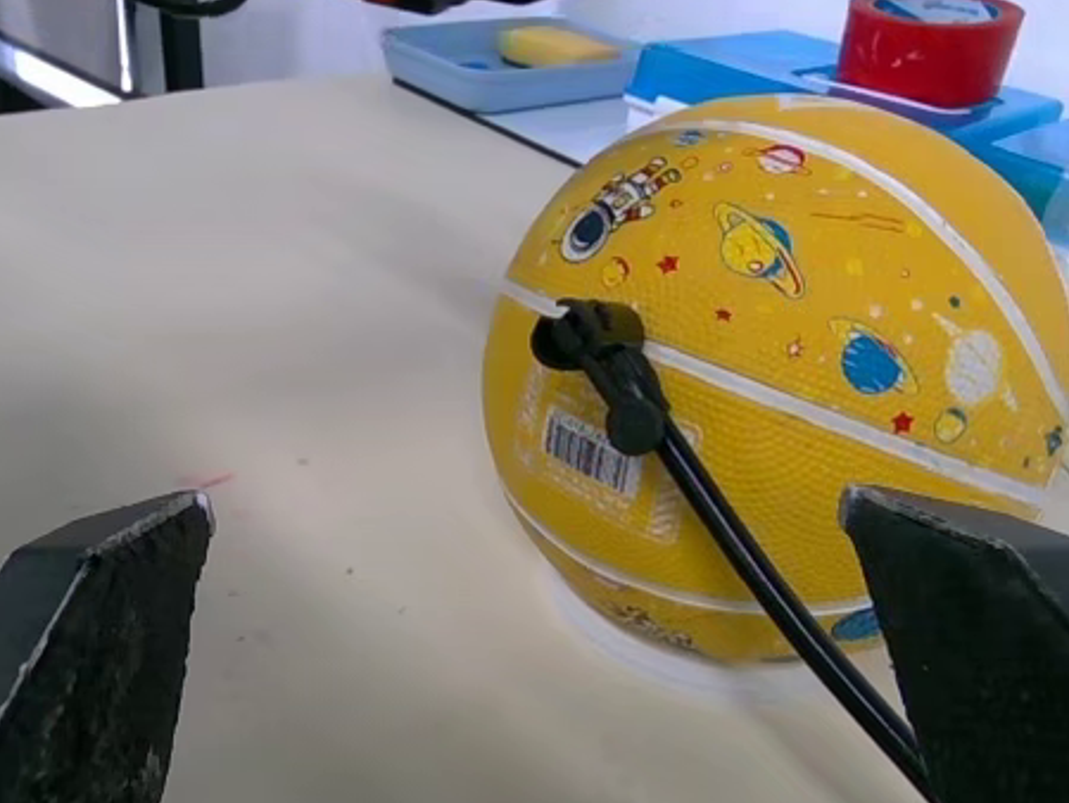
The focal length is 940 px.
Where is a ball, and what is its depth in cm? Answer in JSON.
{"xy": [846, 291], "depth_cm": 21.8}
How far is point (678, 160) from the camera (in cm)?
24.5
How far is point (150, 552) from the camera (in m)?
0.083
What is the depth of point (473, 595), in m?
0.319
